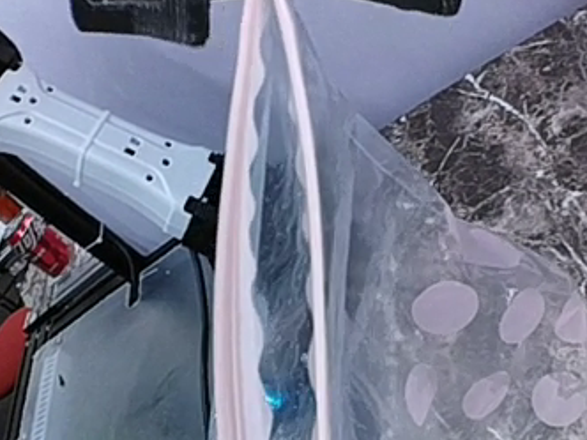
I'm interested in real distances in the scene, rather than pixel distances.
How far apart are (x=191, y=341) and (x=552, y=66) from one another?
0.462 meters

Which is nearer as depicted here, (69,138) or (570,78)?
(69,138)

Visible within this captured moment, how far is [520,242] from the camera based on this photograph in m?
0.442

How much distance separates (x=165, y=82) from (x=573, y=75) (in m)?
0.418

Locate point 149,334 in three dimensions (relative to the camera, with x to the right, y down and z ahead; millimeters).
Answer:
(-169, 132, 686)

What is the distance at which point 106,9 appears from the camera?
0.159 m

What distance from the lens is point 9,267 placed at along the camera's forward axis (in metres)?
1.185

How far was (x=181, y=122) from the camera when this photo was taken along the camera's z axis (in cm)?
67.3

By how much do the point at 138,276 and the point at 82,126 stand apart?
36.5 centimetres

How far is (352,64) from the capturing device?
653 mm

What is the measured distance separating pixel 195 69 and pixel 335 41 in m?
0.152

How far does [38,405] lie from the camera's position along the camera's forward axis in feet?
2.512

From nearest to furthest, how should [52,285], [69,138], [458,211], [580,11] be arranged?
[69,138] → [458,211] → [580,11] → [52,285]

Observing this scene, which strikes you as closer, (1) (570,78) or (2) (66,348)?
(1) (570,78)

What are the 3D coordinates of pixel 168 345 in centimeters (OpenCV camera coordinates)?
(-13.7, 13.6, 64.5)

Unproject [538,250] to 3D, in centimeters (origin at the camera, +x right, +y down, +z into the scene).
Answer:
(18.3, 2.0, 42.7)

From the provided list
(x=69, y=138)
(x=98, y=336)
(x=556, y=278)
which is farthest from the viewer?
(x=98, y=336)

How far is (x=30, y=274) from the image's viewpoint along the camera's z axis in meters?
0.957

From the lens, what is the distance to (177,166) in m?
0.459

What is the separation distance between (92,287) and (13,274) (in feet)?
1.457

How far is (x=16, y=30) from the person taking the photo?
579 mm

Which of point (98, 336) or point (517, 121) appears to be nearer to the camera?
point (517, 121)

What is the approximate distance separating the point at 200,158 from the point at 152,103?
0.218 m
